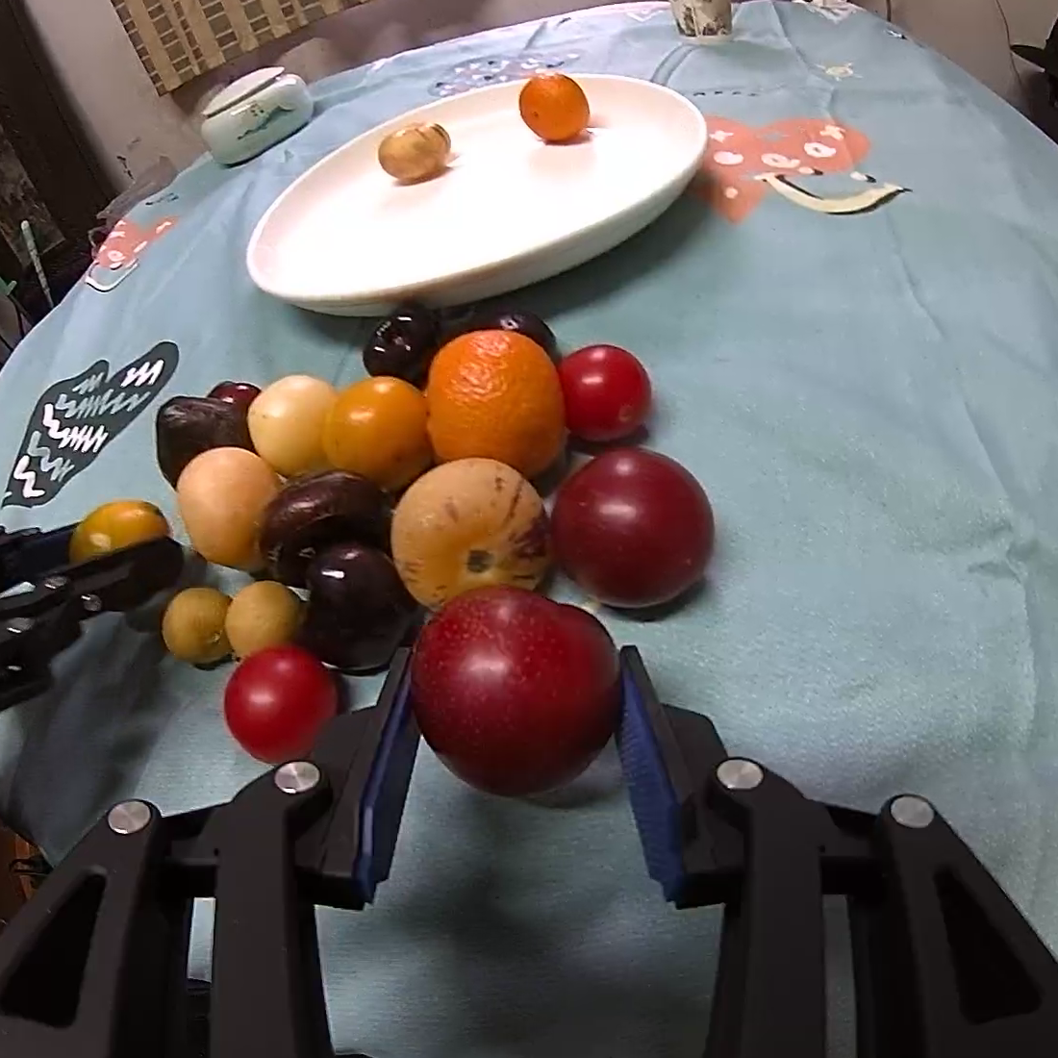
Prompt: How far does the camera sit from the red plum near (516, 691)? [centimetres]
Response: 9.4

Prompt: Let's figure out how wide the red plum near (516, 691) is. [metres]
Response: 0.037

